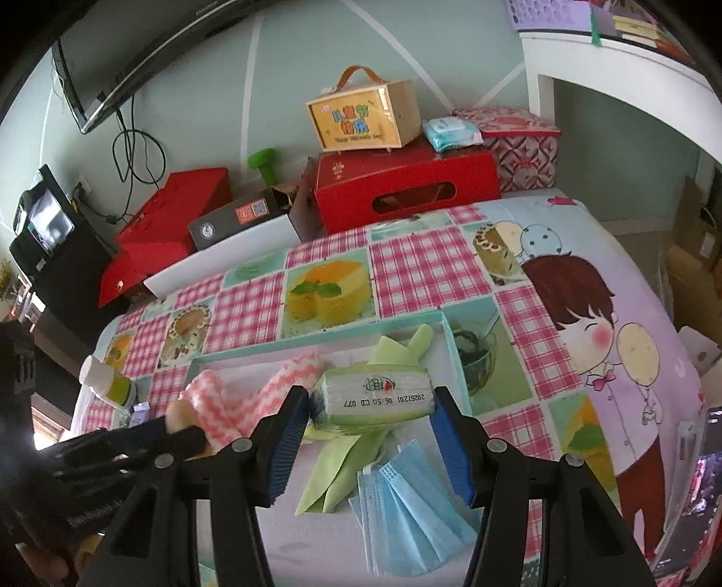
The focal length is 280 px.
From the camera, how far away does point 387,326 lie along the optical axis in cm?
25.0

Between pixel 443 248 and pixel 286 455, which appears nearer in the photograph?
pixel 286 455

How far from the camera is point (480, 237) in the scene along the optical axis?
318mm

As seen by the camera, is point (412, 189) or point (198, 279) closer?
point (412, 189)

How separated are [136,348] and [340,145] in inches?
22.93

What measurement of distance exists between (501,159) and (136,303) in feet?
3.571

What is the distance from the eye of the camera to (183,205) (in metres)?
0.481

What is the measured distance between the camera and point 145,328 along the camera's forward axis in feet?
1.369

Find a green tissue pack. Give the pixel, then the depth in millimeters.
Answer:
[372,398], 96 millimeters

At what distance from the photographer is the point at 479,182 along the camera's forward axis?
0.421m

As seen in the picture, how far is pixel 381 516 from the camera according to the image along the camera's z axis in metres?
0.155

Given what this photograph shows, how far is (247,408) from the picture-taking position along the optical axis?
234 millimetres

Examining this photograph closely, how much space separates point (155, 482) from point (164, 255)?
1.863 feet

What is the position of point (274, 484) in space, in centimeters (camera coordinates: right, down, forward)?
(-2.6, 4.7, 6.6)

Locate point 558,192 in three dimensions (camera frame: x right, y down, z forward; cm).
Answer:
(43.3, -28.3, 46.4)

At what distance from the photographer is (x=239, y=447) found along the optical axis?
0.232ft

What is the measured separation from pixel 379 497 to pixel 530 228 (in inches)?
13.53

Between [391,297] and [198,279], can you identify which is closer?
[391,297]
